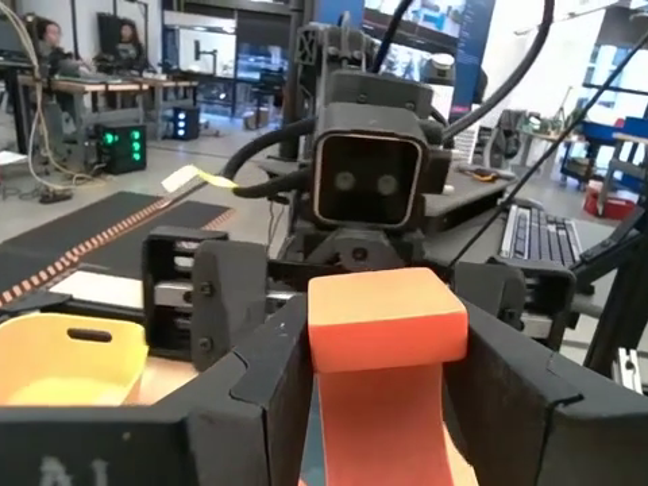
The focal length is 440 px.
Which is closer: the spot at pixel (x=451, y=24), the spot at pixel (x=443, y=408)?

spot at pixel (x=443, y=408)

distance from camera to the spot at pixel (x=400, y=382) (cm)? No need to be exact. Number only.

9

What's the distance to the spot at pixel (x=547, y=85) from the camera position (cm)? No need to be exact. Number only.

452

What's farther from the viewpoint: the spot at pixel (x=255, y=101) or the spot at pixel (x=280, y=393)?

spot at pixel (x=255, y=101)

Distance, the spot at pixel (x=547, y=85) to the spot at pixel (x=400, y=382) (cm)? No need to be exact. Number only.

528

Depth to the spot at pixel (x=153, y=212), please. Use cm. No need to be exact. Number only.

345

